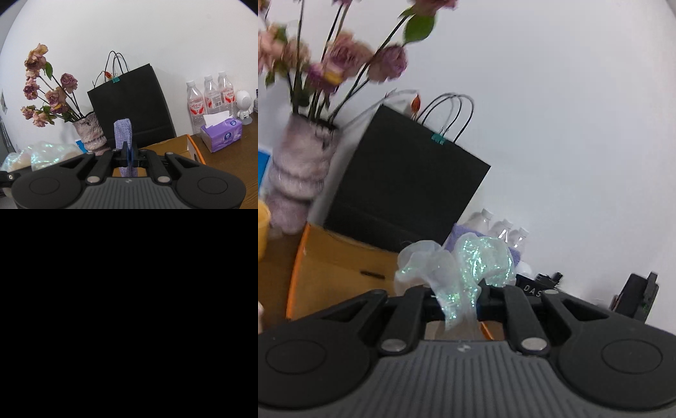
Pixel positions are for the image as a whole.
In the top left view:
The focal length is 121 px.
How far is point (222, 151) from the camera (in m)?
0.283
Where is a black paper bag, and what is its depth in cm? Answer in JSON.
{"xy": [132, 106], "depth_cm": 38.3}
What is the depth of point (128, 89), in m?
0.369
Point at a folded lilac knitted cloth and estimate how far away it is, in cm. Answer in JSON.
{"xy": [123, 133], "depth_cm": 13.5}
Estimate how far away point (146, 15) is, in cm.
35.3
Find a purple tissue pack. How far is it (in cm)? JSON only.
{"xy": [222, 133], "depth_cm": 27.8}
